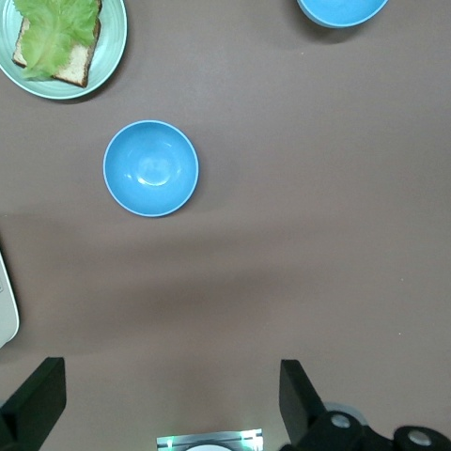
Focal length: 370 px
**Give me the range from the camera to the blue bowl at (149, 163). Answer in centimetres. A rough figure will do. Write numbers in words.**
Fifty-five centimetres

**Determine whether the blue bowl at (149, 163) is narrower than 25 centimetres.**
Yes

